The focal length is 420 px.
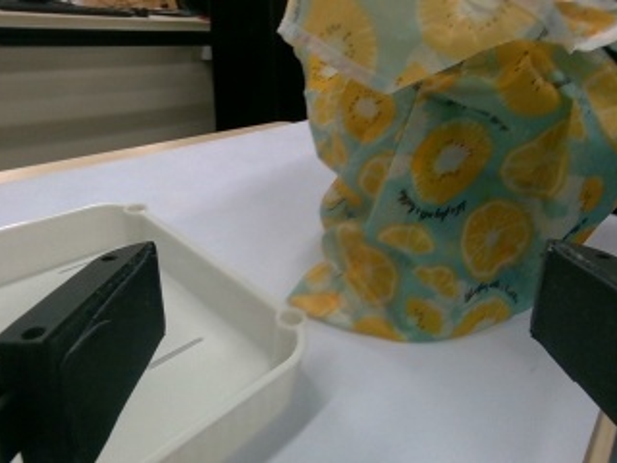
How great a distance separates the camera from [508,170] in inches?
8.71

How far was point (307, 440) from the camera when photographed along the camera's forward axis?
200 mm

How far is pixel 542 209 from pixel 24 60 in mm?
1560

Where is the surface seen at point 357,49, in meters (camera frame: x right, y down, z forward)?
(0.021, -0.079, 0.180)

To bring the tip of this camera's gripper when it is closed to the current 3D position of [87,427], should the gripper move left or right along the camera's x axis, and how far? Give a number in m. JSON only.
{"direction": "left", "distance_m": 0.044}

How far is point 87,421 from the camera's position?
2.54 inches

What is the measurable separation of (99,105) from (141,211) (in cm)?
145.7

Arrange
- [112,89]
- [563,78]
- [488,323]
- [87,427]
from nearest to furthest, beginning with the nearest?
[87,427] < [563,78] < [488,323] < [112,89]

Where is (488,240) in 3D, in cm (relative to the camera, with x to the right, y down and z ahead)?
(10.4, 0.5, 24.2)

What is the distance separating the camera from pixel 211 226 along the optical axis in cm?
37.1

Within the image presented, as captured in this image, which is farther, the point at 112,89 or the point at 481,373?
the point at 112,89

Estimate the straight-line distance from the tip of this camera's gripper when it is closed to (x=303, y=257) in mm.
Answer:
231

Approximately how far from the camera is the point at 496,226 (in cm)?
23.9

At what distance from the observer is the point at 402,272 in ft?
0.821

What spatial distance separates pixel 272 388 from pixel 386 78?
14.5cm

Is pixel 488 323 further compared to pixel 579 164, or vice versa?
pixel 488 323

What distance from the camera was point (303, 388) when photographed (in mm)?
225

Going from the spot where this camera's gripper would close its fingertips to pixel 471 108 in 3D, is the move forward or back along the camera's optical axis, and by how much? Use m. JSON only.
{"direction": "forward", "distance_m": 0.086}

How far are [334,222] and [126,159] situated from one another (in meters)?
0.321

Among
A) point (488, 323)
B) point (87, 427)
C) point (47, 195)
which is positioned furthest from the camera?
point (47, 195)

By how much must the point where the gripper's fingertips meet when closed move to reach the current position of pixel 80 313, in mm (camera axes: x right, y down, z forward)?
(-46, 6, -47)

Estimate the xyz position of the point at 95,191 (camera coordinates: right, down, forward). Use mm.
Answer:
(-210, -39, 408)

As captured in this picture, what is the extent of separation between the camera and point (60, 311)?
0.210 feet

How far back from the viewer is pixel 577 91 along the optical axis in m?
0.208

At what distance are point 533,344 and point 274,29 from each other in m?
1.402

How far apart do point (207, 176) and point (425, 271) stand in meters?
0.298

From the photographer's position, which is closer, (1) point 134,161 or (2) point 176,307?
(2) point 176,307
